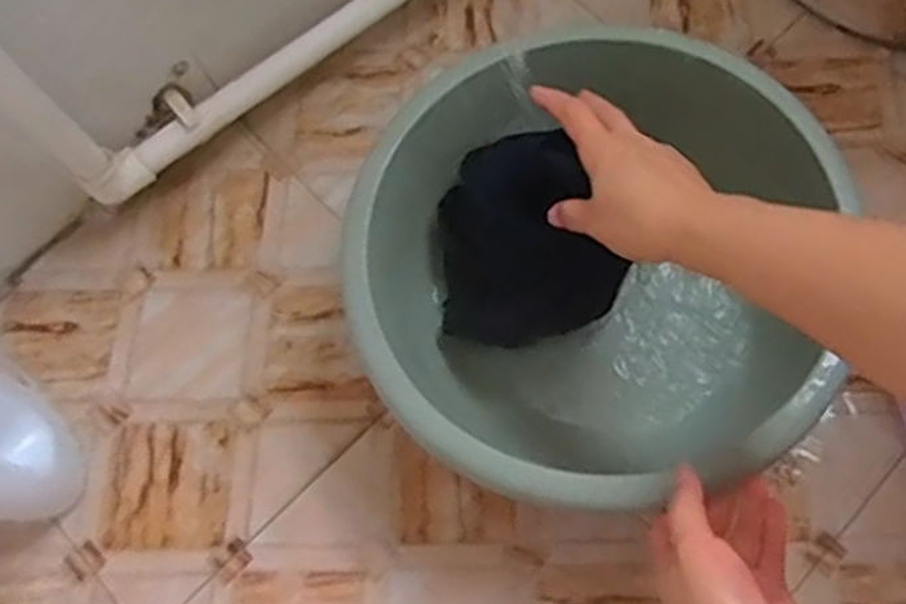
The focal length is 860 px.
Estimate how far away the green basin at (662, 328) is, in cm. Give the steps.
Edge pixels: (344, 210), (858, 210)
True span ~ 36.8 cm
Apparent span = 858 - 344 = 514 px
Depth = focal length * true span / apparent span = 860 * 36.8 / 514 = 61.6 cm
